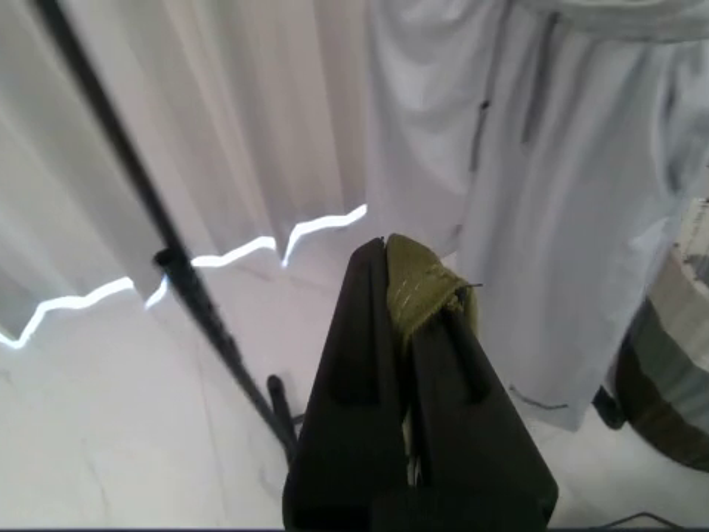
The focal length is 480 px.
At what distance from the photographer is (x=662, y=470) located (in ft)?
3.434

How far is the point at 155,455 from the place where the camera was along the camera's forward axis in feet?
3.688

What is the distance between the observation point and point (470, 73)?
50.1 centimetres

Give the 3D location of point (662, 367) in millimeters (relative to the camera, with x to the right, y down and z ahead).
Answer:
(593, 195, 931)

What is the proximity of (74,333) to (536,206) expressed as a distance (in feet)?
4.288

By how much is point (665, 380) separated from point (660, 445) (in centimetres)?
20.8

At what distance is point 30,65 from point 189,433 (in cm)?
85.9

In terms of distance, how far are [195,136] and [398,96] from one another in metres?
0.734

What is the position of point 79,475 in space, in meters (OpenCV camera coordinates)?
(-0.644, 0.489, 1.106)

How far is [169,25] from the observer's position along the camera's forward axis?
95.4 cm

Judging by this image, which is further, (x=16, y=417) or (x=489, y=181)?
(x=16, y=417)

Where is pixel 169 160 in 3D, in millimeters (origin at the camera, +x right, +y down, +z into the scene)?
(-456, -260, 1176)

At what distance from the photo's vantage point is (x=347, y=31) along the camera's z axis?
1.110 m

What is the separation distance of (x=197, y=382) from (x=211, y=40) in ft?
2.660

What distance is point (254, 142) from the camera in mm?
1195

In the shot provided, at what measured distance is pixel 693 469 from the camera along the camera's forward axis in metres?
1.037

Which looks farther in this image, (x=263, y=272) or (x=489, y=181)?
(x=263, y=272)

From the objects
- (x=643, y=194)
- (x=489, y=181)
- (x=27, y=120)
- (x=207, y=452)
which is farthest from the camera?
(x=207, y=452)

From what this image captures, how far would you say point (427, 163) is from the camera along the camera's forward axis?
0.617 m

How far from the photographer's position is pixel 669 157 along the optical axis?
0.408 meters

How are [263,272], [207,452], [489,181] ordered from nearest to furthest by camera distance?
[489,181]
[207,452]
[263,272]

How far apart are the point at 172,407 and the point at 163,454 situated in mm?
116

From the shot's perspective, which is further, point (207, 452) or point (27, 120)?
point (207, 452)
